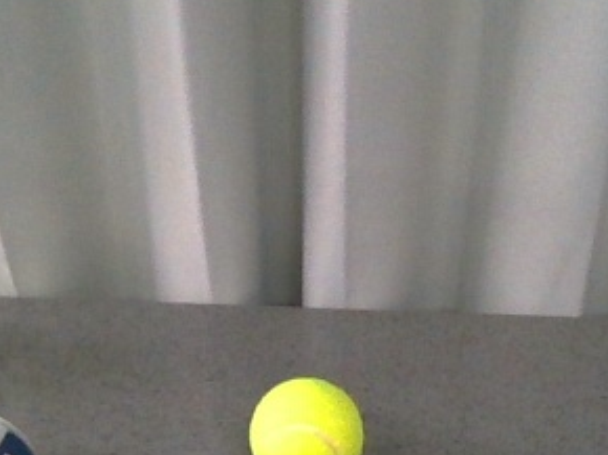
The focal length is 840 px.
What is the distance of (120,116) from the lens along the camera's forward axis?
666 mm

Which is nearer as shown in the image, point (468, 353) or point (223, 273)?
point (468, 353)

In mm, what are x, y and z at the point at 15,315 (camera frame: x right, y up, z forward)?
(-237, -73, 684)

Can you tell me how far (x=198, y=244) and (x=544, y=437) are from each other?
30.7 centimetres

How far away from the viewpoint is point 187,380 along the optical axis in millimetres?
600

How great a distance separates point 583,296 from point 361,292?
0.19m

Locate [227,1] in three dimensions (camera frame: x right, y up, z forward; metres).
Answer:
(-0.053, 0.157, 0.604)

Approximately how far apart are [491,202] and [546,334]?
115mm

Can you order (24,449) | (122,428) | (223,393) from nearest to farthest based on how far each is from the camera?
(24,449)
(122,428)
(223,393)

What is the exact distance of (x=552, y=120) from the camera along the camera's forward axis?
2.042ft

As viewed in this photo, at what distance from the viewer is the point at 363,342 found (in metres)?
0.65

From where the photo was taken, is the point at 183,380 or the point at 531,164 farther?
the point at 531,164

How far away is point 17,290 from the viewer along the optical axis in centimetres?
70.7

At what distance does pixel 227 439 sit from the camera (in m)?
0.54

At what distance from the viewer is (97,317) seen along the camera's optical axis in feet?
2.24

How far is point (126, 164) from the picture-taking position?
685 mm

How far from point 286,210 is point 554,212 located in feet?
0.71

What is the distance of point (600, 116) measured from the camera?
0.61 m

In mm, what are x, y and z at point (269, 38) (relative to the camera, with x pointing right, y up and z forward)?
(-26, 139, 639)

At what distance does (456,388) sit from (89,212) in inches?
13.37

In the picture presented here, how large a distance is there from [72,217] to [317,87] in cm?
23.9

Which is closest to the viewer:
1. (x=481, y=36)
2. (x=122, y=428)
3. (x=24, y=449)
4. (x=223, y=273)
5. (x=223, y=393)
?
(x=24, y=449)

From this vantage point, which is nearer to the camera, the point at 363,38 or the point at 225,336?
the point at 363,38
